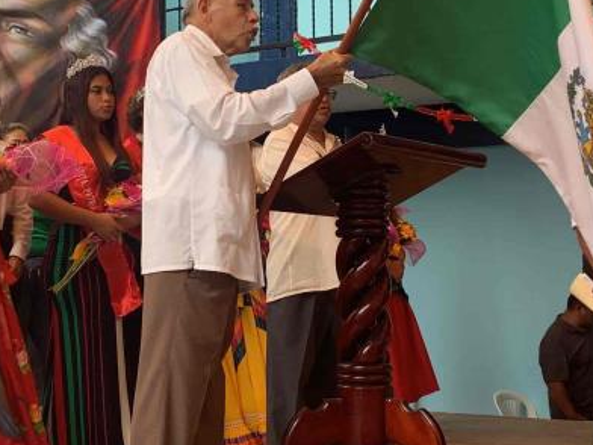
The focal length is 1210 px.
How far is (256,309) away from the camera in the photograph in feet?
17.9

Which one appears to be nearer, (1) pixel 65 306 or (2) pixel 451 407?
(1) pixel 65 306

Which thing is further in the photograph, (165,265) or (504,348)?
(504,348)

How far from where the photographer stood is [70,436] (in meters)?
4.35

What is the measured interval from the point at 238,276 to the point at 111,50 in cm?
357

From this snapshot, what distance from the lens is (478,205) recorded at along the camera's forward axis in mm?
9886

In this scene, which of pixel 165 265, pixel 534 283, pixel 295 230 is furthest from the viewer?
pixel 534 283

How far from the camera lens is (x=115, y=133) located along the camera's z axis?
481 cm

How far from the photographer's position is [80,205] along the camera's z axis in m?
4.38

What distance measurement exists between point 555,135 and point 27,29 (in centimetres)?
375

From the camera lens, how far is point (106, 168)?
462 cm

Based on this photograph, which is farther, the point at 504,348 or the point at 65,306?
the point at 504,348

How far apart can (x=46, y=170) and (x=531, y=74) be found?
6.41 feet

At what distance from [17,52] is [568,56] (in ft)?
12.4

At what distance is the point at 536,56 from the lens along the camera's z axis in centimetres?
268

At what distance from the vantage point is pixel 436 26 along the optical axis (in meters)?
2.92

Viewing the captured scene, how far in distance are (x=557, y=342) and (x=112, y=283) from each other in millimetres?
3711

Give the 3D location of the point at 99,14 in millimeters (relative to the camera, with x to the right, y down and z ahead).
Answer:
(-1016, -1070, 6189)

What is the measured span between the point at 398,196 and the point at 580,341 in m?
4.25

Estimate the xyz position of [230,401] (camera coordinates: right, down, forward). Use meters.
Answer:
(-0.28, 0.76, 5.17)

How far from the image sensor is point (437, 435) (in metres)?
3.00

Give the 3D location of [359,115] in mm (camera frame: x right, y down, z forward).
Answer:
(507, -862, 9802)

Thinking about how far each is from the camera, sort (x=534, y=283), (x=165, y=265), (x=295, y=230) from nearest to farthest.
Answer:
(x=165, y=265), (x=295, y=230), (x=534, y=283)
